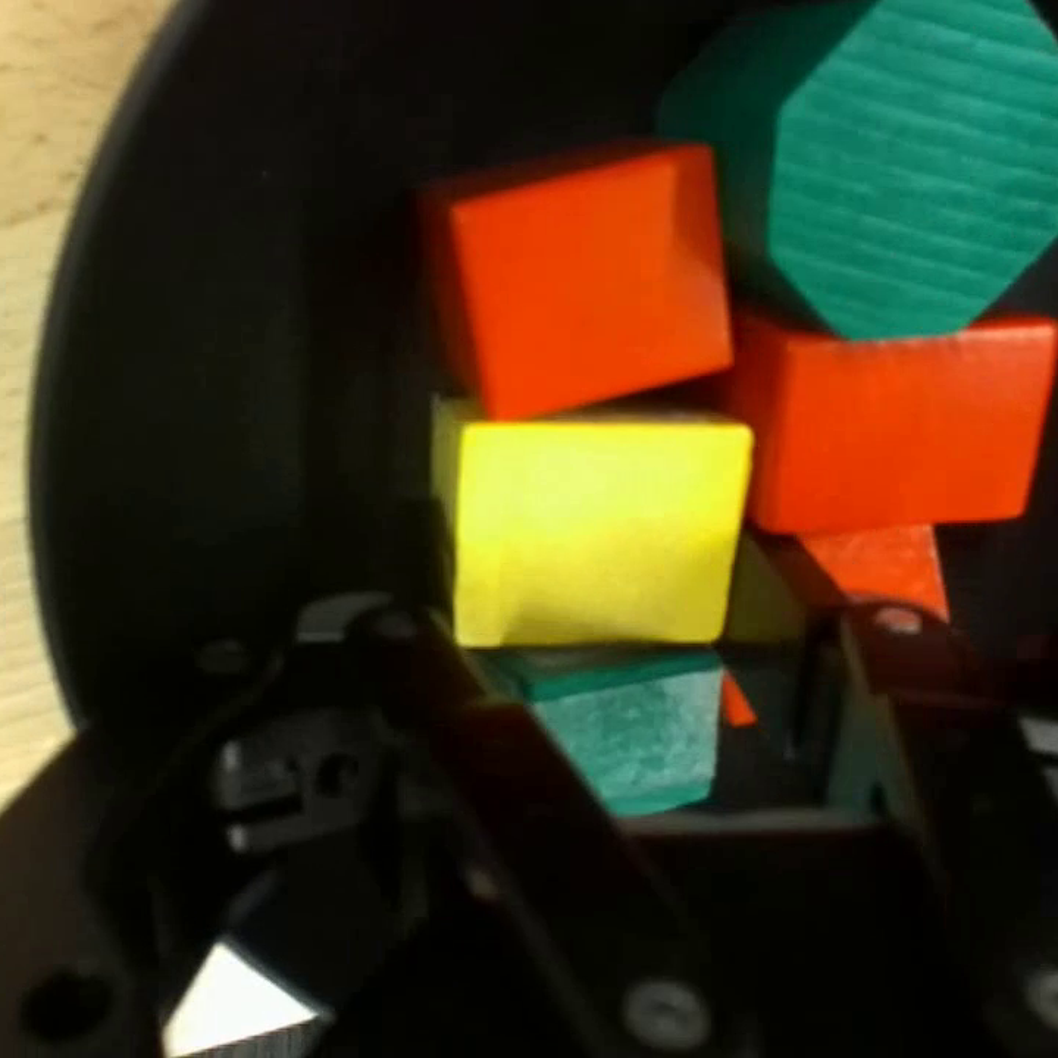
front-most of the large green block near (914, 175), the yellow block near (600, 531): large green block
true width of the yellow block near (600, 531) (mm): 38
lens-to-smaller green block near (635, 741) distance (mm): 143
